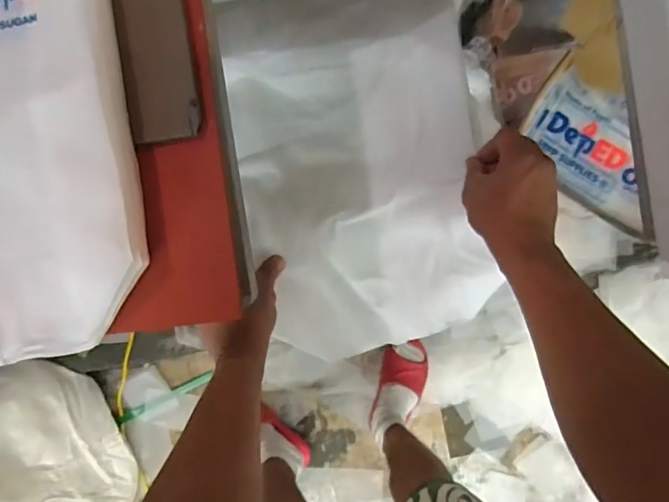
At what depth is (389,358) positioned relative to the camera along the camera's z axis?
1186 mm

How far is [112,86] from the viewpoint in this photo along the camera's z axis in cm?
30.2

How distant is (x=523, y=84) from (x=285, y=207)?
574mm

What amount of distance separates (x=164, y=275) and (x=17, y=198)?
0.099m

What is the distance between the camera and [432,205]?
0.533 meters

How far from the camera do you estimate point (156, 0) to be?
1.030 ft

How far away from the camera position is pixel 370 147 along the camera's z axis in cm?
55.0

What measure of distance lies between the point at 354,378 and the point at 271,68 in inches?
34.23

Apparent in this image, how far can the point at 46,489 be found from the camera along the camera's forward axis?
1.097 metres

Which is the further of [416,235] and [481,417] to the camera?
[481,417]

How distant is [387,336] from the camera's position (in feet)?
1.823

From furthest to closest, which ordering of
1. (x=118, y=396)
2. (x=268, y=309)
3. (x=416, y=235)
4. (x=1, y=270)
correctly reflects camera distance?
(x=118, y=396), (x=416, y=235), (x=268, y=309), (x=1, y=270)

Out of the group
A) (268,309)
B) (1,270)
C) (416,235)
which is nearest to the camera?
(1,270)

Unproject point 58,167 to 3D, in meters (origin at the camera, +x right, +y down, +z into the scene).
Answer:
(-0.169, -0.051, 0.300)

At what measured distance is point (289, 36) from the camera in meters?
0.557

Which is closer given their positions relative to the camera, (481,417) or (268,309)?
(268,309)

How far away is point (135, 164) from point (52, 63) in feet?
0.248

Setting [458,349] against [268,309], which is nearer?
[268,309]

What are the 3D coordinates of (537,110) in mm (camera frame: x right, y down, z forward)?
(299, -206, 693)

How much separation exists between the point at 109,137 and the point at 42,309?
4.77 inches

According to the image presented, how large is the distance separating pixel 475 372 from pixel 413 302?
2.468ft

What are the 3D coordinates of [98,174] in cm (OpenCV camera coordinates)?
(-14.2, -4.6, 29.4)

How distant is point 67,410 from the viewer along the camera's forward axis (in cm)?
116.6
